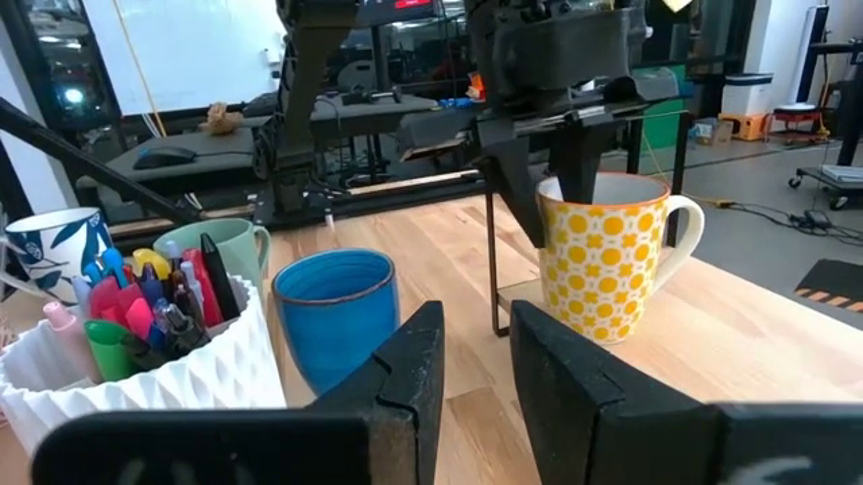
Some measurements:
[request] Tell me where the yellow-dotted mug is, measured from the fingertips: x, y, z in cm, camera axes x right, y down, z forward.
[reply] 9.2, -0.2, 16.7
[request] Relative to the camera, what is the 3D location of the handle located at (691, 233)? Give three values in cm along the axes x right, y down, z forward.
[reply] 18.6, -0.7, 32.2
